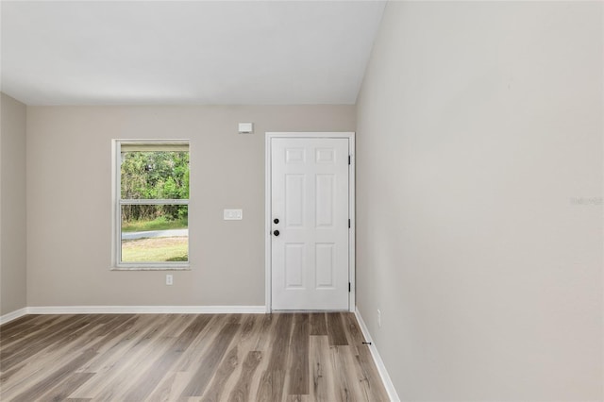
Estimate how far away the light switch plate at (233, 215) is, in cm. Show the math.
Edge pixels: (223, 214), (243, 214)
Real size ≈ 23.6 cm
Size in pixels = 243 - 223 = 20 px
Focal length ≈ 320 px
Distance = focal length · real size / size in pixels = 320 · 23.6 / 20 = 377.6 cm
